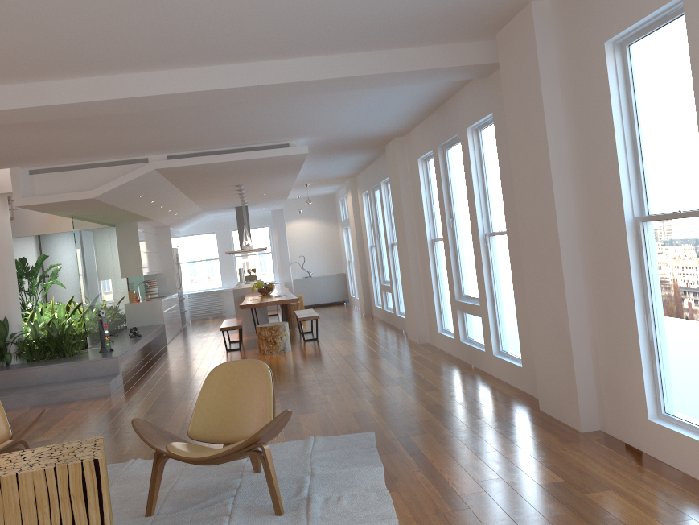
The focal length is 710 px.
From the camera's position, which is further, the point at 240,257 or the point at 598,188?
the point at 240,257

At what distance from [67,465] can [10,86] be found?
3.00 m

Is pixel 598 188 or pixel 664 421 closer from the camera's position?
pixel 664 421

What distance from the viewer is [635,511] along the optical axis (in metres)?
3.35

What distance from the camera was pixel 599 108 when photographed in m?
4.17

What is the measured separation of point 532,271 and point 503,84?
140 centimetres

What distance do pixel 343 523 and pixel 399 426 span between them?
5.97ft

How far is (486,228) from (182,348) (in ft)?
22.6

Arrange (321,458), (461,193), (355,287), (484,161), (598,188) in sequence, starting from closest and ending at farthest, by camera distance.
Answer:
1. (598,188)
2. (321,458)
3. (484,161)
4. (461,193)
5. (355,287)

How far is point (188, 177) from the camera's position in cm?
936

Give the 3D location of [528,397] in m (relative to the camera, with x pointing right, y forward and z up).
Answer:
(1.43, 5.79, -1.08)

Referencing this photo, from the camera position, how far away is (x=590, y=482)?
3777 mm

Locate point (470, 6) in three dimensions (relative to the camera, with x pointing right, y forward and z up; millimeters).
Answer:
(777, 4568, 1635)

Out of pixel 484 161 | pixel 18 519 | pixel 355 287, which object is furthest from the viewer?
pixel 355 287

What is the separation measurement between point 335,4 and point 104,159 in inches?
190

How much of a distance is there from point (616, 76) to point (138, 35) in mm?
2821

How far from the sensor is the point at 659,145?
12.6 ft

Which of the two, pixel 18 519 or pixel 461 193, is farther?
pixel 461 193

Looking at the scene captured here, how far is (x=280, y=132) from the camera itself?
7821 millimetres

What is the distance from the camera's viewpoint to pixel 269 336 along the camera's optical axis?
992 cm

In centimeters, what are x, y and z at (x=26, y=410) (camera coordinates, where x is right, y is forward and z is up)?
(-354, 774, -162)

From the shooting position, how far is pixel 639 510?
11.0 feet

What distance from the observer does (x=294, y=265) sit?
17.8m
